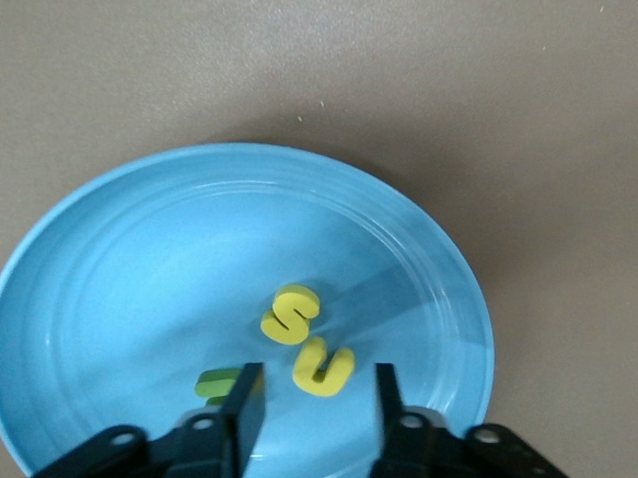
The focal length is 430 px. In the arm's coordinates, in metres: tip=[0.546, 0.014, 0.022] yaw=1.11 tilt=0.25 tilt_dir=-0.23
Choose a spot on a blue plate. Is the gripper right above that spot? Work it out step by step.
Blue plate: at (138, 289)
Going straight down, the gripper lands at: (318, 354)
Gap right in the image ≈ -0.073 m
Gap up in the image ≈ 0.032 m
Image right, in the arm's axes = (cos(yaw), sin(yaw)) = (cos(1.11), sin(1.11)) = (0.445, 0.896)
Image up, in the arm's axes = (-sin(yaw), cos(yaw)) = (-0.896, 0.445)
Move = gap right × image right + gap up × image up = -0.073 × (0.445, 0.896) + 0.032 × (-0.896, 0.445) = (-0.061, -0.051) m
Target = tip + move = (0.546, 0.014) + (-0.061, -0.051) = (0.485, -0.037) m
Length of the move = √((-0.061)² + (-0.051)²) = 0.080 m
Lined up (within 0.02 m)? 0.080 ≥ 0.02, so no
